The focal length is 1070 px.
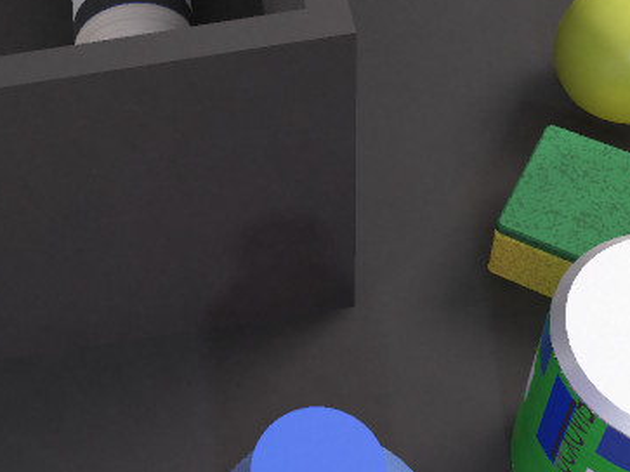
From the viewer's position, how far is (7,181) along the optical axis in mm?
352

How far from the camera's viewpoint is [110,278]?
16.29 inches

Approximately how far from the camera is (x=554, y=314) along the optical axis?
1.115ft

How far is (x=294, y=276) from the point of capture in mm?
435

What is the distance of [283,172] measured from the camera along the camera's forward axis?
1.229 ft

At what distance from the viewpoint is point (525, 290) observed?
46.7cm

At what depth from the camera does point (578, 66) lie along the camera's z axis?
1.566ft
